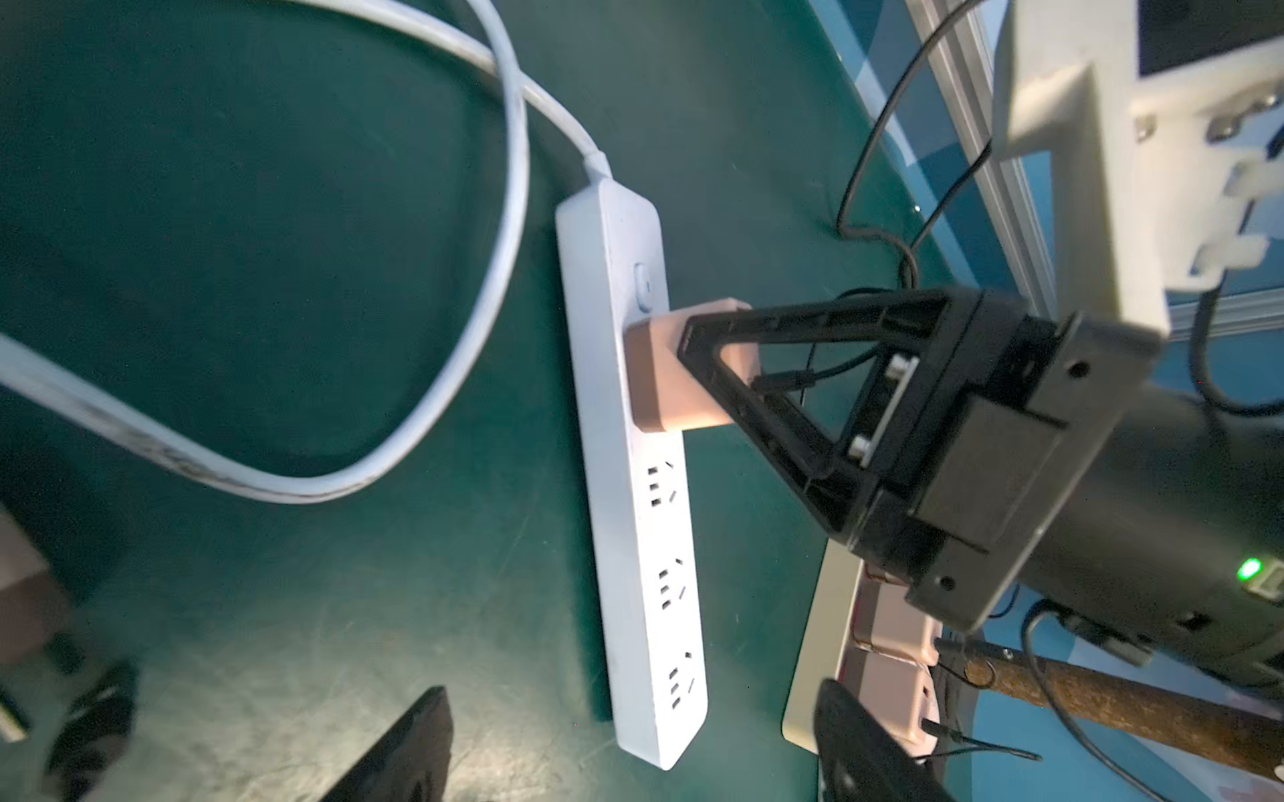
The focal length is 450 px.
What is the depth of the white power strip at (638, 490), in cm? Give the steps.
Actual size ≈ 22.4 cm
Endpoints: (602, 179), (670, 766)
Apparent size = √((670 - 602)² + (766 - 179)²) = 591 px
Depth = focal length × actual size / apparent size = 450 × 22.4 / 591 = 17.1 cm
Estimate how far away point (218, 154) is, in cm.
12.5
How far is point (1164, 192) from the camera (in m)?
0.09
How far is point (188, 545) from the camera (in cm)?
12.0
